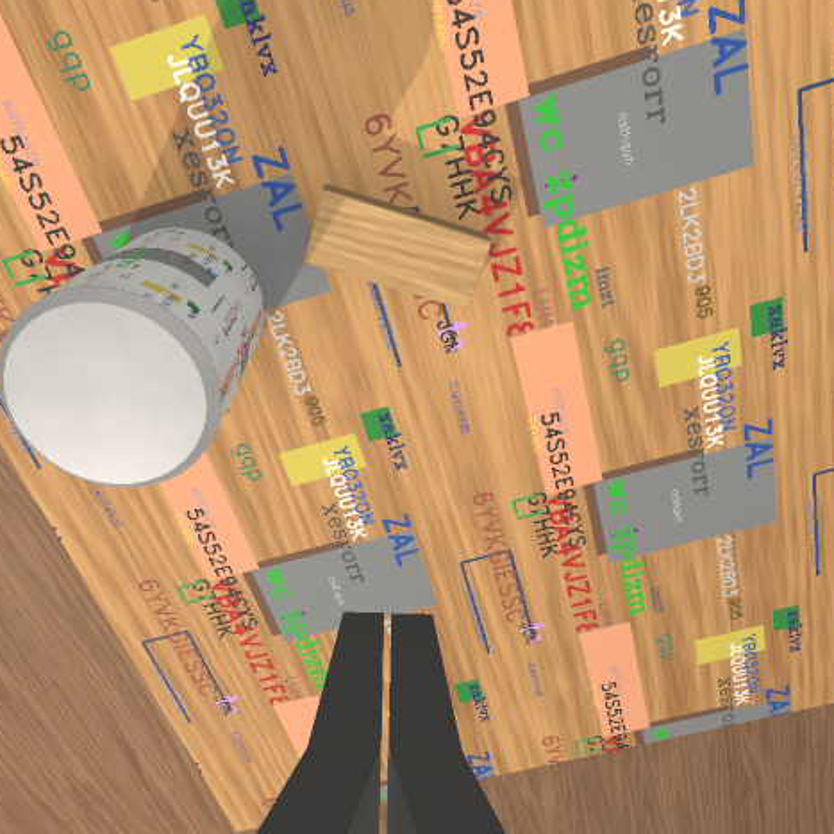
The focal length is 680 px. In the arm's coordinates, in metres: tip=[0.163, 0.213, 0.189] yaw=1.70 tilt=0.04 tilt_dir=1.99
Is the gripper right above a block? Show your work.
Block: at (397, 247)
Where the gripper would land: (376, 257)
Error right in the image ≈ 0.009 m
Error up in the image ≈ 0.005 m
Image right, in the arm's axes = (cos(yaw), sin(yaw)) = (cos(1.70), sin(1.70)) = (-0.129, 0.992)
Image up, in the arm's axes = (-sin(yaw), cos(yaw)) = (-0.992, -0.129)
Move = error right × image right + error up × image up = 0.009 × (-0.129, 0.992) + 0.005 × (-0.992, -0.129) = (-0.006, 0.008) m
New position = tip + move = (0.163, 0.213) + (-0.006, 0.008) = (0.157, 0.221) m
Length of the move = √((-0.006)² + 0.008²) = 0.010 m
Lined up (within 0.02 m)? 0.010 < 0.02, so yes
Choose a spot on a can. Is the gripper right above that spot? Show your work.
Can: at (133, 359)
Where the gripper would land: (376, 257)
Error right in the image ≈ -0.080 m
Error up in the image ≈ -0.015 m
Image right, in the arm's axes = (cos(yaw), sin(yaw)) = (cos(1.70), sin(1.70)) = (-0.129, 0.992)
Image up, in the arm's axes = (-sin(yaw), cos(yaw)) = (-0.992, -0.129)
Move = error right × image right + error up × image up = -0.080 × (-0.129, 0.992) + (-0.015) × (-0.992, -0.129) = (0.025, -0.077) m
New position = tip + move = (0.163, 0.213) + (0.025, -0.077) = (0.188, 0.136) m
Length of the move = √(0.025² + (-0.077)²) = 0.081 m
Lined up (within 0.02 m)? 0.081 ≥ 0.02, so no
